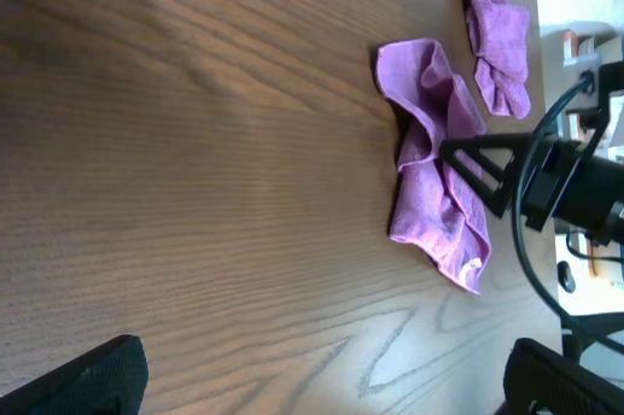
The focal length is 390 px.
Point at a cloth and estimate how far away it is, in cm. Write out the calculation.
Location: (437, 222)
Edge pixels: (425, 38), (445, 275)
Size in the image = sqrt((445 - 425)^2 + (275 - 38)^2) = 238 px
True size: about 25.0 cm
Depth = focal length * true size / size in the image = 390 * 25.0 / 238 = 41.0 cm
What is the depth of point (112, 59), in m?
0.19
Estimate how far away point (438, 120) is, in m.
0.40
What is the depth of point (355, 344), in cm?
32.2
